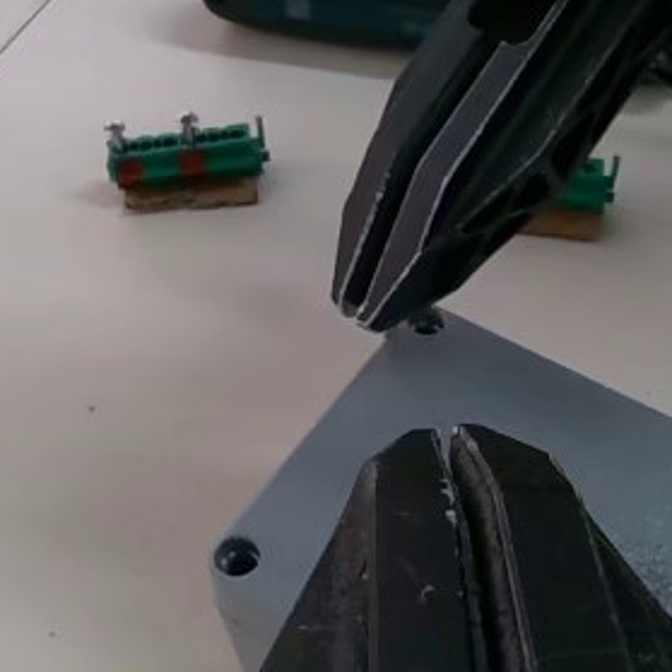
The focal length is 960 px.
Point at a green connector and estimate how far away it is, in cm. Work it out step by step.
Pixel: (201, 152)
Edge pixels: (108, 158), (264, 143)
Span in the image = √((264 - 108)² + (158 - 143)²) = 157 px
Actual span ≈ 4.7 cm
Distance = focal length · actual span / span in the image = 960 · 4.7 / 157 = 28.7 cm
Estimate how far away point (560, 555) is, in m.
0.070
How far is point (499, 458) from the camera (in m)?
0.081
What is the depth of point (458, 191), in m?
0.157
